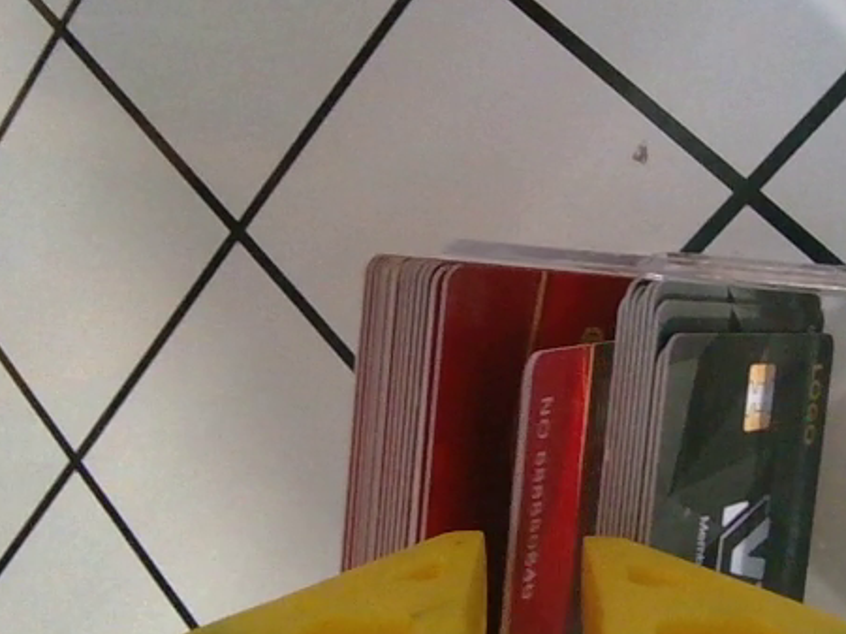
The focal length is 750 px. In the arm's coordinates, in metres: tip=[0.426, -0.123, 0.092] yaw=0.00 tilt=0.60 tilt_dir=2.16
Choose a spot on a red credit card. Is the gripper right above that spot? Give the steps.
Red credit card: pixel (564, 392)
Going straight down, the gripper lands at: (562, 545)
Error right in the picture ≈ 0.001 m
Error up in the picture ≈ 0.022 m
Picture right, in the arm's axes = (cos(yaw), sin(yaw)) = (cos(0.00), sin(0.00)) = (1.000, 0.000)
Picture up, in the arm's axes = (-sin(yaw), cos(yaw)) = (0.000, 1.000)
Move = error right * picture right + error up * picture up = 0.001 * (1.000, 0.000) + 0.022 * (0.000, 1.000) = (0.001, 0.022) m
Goal = tip + move = (0.426, -0.123) + (0.001, 0.022) = (0.427, -0.101) m
Length of the move = sqrt(0.001^2 + 0.022^2) = 0.022 m
Lined up (within 0.02 m)? 0.022 >= 0.02, so no
